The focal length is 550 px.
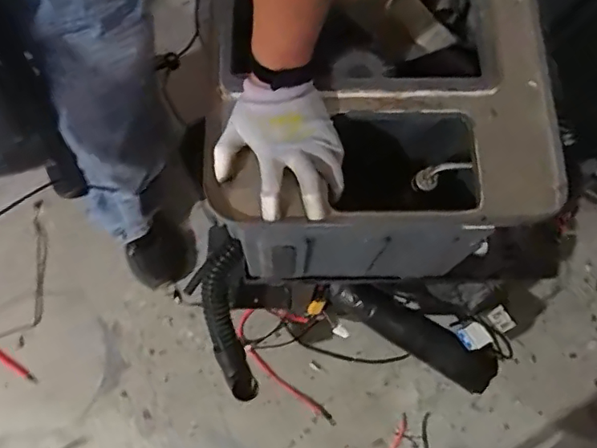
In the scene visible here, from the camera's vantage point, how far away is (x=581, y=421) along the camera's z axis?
1064 millimetres

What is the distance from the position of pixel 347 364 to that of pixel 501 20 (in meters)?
0.71

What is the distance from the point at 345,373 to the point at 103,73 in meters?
0.75

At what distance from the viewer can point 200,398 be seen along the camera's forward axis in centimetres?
107.0

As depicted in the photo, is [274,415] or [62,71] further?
[274,415]

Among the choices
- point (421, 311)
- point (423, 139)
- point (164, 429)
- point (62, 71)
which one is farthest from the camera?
point (164, 429)

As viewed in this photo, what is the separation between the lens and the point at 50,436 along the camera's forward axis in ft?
3.40

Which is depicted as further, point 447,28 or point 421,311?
point 421,311

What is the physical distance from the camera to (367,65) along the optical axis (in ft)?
2.23

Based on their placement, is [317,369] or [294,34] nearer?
[294,34]

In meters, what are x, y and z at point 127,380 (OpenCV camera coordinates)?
(-0.336, 0.309, 1.075)

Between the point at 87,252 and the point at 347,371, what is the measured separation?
591mm

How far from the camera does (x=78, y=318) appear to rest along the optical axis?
111.2cm

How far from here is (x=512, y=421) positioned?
1069 mm

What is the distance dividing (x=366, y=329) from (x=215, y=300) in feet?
1.16

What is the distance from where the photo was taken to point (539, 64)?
1.978 feet

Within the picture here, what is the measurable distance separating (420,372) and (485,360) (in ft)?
0.73

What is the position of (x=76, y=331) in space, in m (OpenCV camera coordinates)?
(-0.449, 0.218, 1.102)

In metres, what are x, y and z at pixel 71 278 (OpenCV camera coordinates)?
(-0.474, 0.114, 1.135)

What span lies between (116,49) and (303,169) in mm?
241

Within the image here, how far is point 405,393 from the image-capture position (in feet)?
3.60

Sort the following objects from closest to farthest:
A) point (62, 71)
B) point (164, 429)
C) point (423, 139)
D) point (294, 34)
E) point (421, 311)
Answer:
1. point (294, 34)
2. point (62, 71)
3. point (423, 139)
4. point (421, 311)
5. point (164, 429)

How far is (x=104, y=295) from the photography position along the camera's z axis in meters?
1.13
